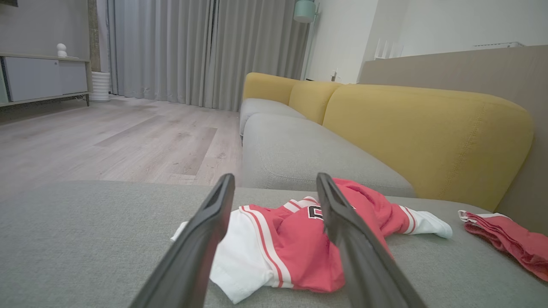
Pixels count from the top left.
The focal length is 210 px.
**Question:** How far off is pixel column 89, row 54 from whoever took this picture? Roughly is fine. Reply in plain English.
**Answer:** The depth of pixel column 89, row 54 is 236 centimetres.

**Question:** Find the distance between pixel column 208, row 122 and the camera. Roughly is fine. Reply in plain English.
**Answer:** Along the camera's viewing axis, pixel column 208, row 122 is 247 centimetres out.

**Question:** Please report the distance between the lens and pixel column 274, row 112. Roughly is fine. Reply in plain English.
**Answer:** Seen from the camera, pixel column 274, row 112 lies at a depth of 167 centimetres.

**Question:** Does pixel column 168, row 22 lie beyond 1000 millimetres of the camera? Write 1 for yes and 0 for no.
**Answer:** 1

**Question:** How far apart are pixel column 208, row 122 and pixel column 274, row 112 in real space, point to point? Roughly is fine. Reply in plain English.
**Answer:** The actual distance between pixel column 208, row 122 and pixel column 274, row 112 is close to 112 centimetres.

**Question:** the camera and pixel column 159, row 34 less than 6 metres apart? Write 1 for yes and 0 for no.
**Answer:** 1

